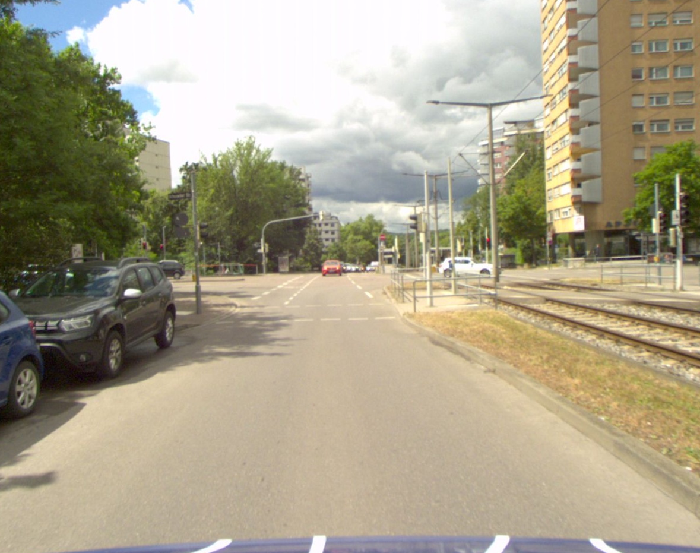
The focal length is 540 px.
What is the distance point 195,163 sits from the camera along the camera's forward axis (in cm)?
7298

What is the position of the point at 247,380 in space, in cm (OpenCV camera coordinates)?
(-149, 147, 760)

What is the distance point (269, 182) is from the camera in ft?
212

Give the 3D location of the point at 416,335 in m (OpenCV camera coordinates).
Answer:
(1.32, 1.23, 11.33)

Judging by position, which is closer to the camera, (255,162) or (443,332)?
(443,332)

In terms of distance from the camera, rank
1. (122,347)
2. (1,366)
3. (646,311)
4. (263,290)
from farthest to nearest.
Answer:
(263,290), (646,311), (122,347), (1,366)

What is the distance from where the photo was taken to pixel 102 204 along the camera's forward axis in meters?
14.5

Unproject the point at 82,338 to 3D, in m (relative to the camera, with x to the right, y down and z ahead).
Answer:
(-3.51, 0.80, 6.85)

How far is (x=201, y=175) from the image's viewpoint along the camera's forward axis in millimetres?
61010

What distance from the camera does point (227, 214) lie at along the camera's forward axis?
59.4 meters

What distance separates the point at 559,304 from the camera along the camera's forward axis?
1739 centimetres

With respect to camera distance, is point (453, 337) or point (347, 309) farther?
point (347, 309)

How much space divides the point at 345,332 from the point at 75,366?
6.40 meters

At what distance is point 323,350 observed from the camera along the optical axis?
9.98 meters

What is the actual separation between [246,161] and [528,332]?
5345cm

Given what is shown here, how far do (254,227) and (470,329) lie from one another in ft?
169

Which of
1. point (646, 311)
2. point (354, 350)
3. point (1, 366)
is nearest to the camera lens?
point (1, 366)

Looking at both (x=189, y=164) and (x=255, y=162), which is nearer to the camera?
(x=255, y=162)

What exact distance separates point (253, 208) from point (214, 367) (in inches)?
2141

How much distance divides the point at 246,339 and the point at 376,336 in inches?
111

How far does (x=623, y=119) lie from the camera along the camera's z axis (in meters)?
58.0

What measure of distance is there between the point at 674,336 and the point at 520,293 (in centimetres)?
1030

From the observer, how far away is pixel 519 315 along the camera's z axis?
15.1m
